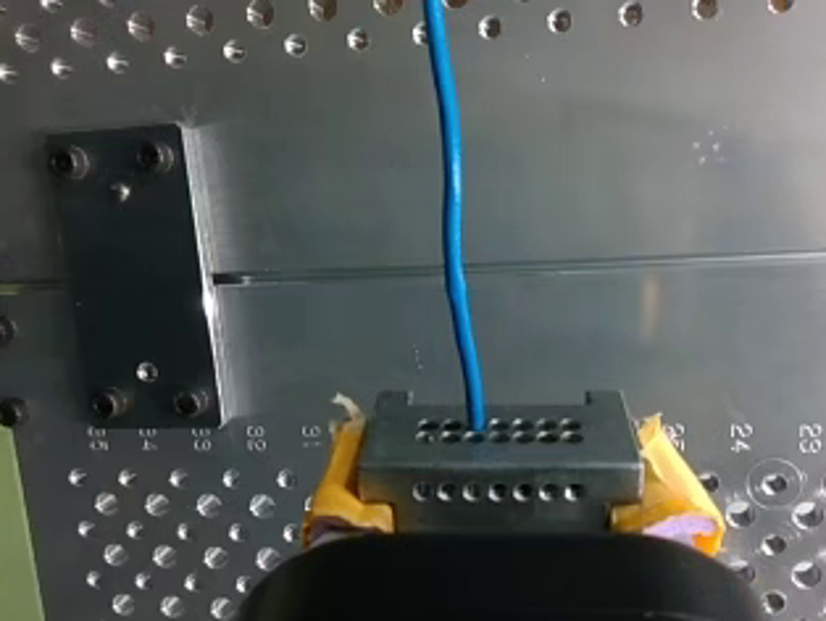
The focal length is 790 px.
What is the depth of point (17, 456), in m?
0.29
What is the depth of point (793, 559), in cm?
25.0
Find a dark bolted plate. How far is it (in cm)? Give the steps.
Position in the image: (132, 269)
Endpoints: (112, 129), (152, 426)
Apparent size = √((152 - 112)² + (426 - 129)²) = 300 px
True size ≈ 9.9 cm
Depth = focal length × true size / apparent size = 790 × 9.9 / 300 = 26.1 cm
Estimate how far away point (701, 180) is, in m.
0.23
